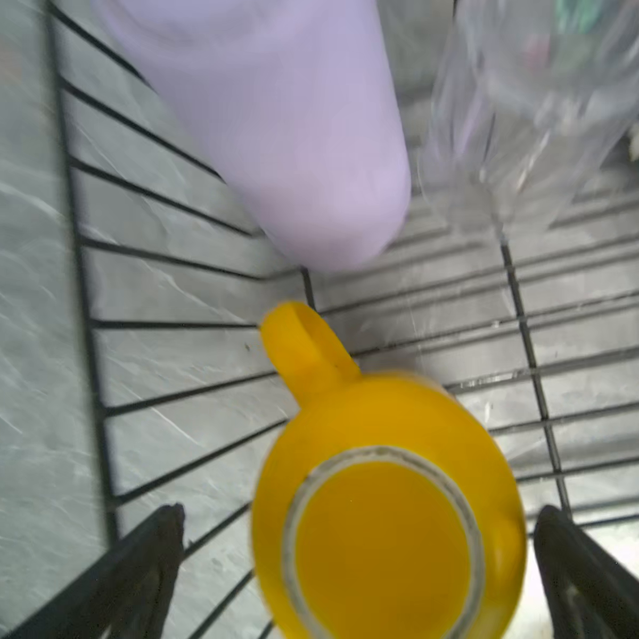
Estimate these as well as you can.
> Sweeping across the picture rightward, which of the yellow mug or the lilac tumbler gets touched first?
The lilac tumbler.
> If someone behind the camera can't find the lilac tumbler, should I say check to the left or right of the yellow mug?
Left.
